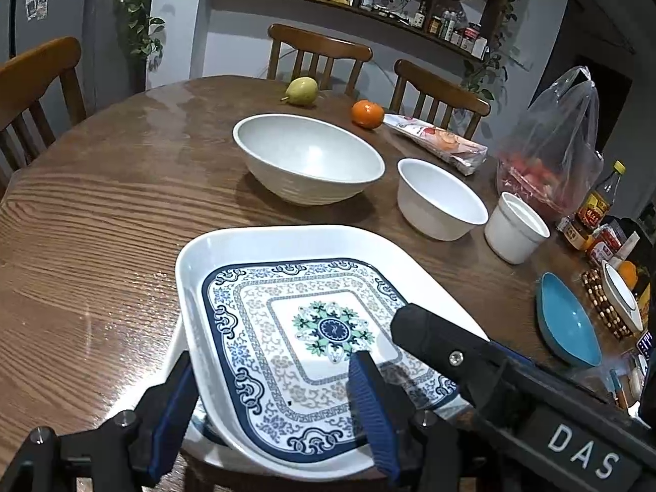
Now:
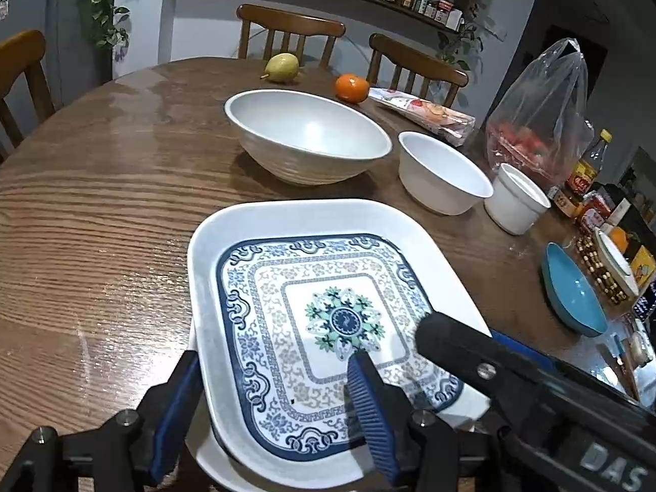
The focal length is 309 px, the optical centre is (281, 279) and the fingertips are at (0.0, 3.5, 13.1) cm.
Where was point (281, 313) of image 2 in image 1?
[269, 324]
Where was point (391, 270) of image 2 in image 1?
[371, 286]
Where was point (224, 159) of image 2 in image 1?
[234, 176]
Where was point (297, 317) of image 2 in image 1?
[285, 327]
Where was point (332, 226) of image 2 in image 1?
[312, 251]
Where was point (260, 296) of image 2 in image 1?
[247, 310]
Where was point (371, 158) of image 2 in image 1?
[363, 182]
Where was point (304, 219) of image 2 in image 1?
[285, 245]
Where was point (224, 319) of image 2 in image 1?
[212, 330]
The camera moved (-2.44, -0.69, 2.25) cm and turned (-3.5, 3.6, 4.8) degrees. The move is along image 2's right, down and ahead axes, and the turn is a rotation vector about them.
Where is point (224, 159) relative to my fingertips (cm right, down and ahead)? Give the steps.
In image 1: (234, 176)
Lens distortion: small
With the camera's turn undone = (234, 176) rotated by (3.5, -3.6, -4.8) degrees = (203, 158)
Disparity in x = 203 − 224 = -21 px
Pixels from centre = 203 − 281 = -78 px
Depth = (focal length × move right − pixels from centre × move ahead) ÷ disparity = (309 × (-2.44) − (-78) × 2.25) ÷ (-21) = (-753.96 − (-175.5)) ÷ (-21) = -578.46 ÷ (-21) = 27.5 cm
Right of the camera ≈ -5.4 cm
Down from the camera ≈ -11.4 cm
Offset = (right, down, depth) − fingertips = (-5.4, -11.4, 27.5) − (0.0, 3.5, 13.1) = (-5.4, -14.9, 14.4) cm
Would closing now pinch that exact spot? no
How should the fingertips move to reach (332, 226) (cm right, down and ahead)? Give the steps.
In image 1: (312, 251)
Lens distortion: small
With the camera's turn undone = (312, 251) rotated by (3.5, -3.6, -4.8) degrees = (289, 230)
Disparity in x = 289 − 332 = -43 px
Pixels from centre = 289 − 281 = 8 px
Depth = (focal length × move right − pixels from centre × move ahead) ÷ disparity = (309 × (-2.44) − 8 × 2.25) ÷ (-43) = (-753.96 − 18) ÷ (-43) = -771.96 ÷ (-43) = 18.0 cm
Right of the camera = (x − centre x) × depth ÷ focal length = (332 − 281) × 18.0 ÷ 309 = 3.0 cm
Down from the camera = (y − centre y) × depth ÷ focal length = (226 − 279) × 18.0 ÷ 309 = -3.1 cm
Offset = (right, down, depth) − fingertips = (3.0, -3.1, 18.0) − (0.0, 3.5, 13.1) = (3.0, -6.6, 4.9) cm
Would closing now pinch that exact spot? no
